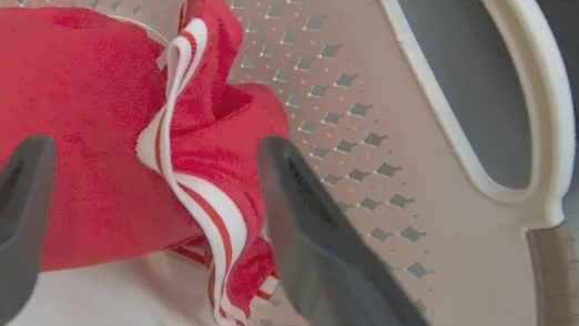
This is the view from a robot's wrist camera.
Operator: How much farther from the camera is the spot at pixel column 491, row 267 than the spot at pixel column 69, row 72?
Robot: Looks like 2.9 cm.
Operator: How much farther from the camera is the spot at pixel column 278, row 20 than the spot at pixel column 226, row 179?
Robot: Looks like 4.5 cm.
Operator: How much farther from the camera is the spot at pixel column 325, row 101 than the spot at pixel column 554, row 304?
Robot: Looks like 4.2 cm.
Operator: 30 cm — is the spot at pixel column 124, row 282 closer than that to the camera? True or false?
Robot: true
Operator: How long would a straight line from the spot at pixel column 325, row 101 to the spot at pixel column 278, row 20 be?
Robot: 3.6 cm or so.
